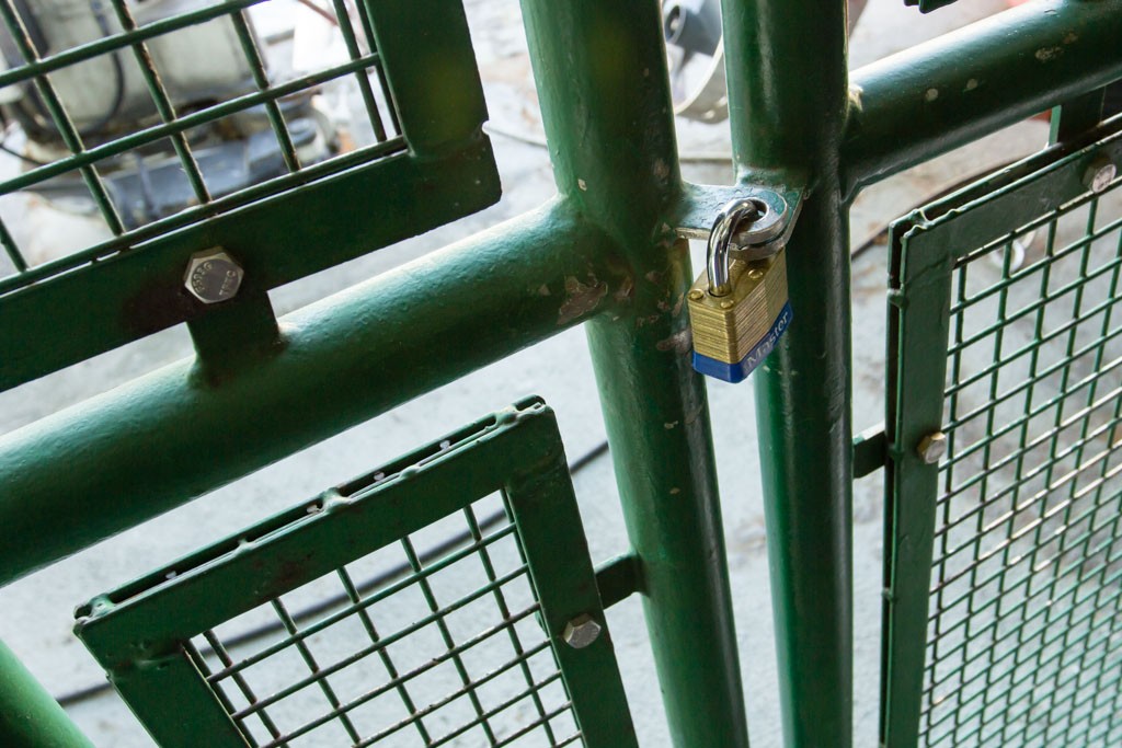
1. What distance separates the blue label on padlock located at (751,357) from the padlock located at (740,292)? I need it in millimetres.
25 mm
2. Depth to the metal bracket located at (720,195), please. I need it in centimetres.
51.2 cm
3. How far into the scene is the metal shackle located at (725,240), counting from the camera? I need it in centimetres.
49.3 cm
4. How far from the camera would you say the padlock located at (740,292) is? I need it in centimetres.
49.8 cm
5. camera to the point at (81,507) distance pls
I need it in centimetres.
46.7 cm
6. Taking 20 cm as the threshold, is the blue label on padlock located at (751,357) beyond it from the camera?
Yep
